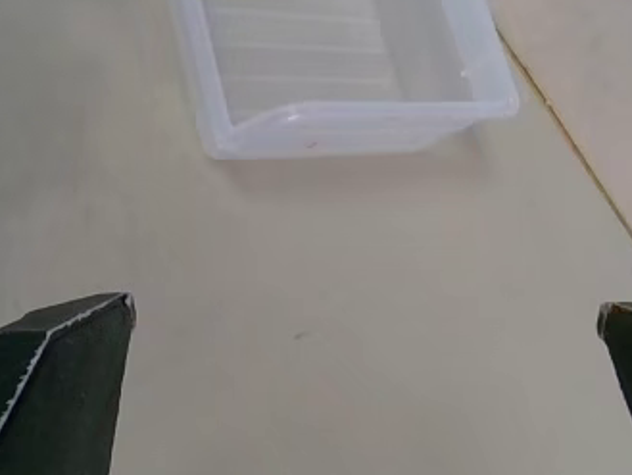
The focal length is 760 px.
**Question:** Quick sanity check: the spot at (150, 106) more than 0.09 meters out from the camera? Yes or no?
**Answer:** Yes.

